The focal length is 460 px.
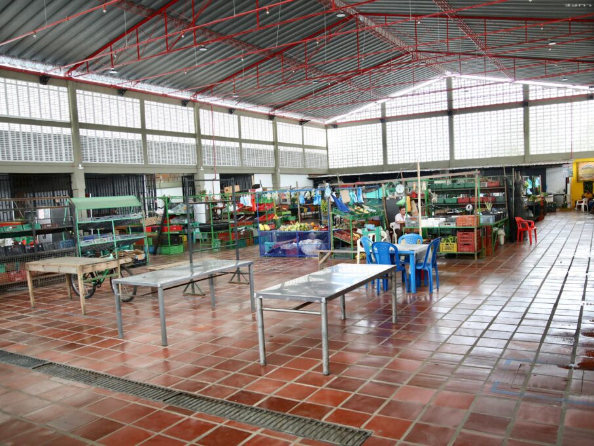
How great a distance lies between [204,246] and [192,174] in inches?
189

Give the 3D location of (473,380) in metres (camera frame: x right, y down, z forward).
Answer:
(1.55, 1.38, 4.03)

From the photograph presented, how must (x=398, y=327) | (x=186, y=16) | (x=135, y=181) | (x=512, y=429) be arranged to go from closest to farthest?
(x=512, y=429)
(x=398, y=327)
(x=186, y=16)
(x=135, y=181)

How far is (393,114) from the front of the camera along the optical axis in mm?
27509

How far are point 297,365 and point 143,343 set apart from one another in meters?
2.18

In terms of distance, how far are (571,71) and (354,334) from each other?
2025 cm

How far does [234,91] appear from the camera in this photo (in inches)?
776

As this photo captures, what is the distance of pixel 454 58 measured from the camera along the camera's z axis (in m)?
20.7

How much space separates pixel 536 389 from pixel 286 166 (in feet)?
75.0

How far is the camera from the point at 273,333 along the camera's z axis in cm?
581

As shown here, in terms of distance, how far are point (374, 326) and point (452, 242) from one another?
232 inches

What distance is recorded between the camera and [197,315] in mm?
6967

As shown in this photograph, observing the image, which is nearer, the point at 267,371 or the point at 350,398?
the point at 350,398

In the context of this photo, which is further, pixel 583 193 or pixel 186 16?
pixel 583 193

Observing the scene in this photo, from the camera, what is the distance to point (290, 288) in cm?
477

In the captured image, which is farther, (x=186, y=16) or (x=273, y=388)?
(x=186, y=16)

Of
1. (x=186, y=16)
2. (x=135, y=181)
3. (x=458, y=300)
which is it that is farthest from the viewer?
(x=135, y=181)

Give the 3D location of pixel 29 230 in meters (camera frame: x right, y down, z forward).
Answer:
(-5.75, 0.17, 10.13)

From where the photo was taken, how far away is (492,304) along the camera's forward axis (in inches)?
261

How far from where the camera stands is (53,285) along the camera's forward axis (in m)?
10.6

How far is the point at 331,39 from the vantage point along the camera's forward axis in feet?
56.8

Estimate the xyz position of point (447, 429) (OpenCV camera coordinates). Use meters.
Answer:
(1.07, 1.46, 3.26)

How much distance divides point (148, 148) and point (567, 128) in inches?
820
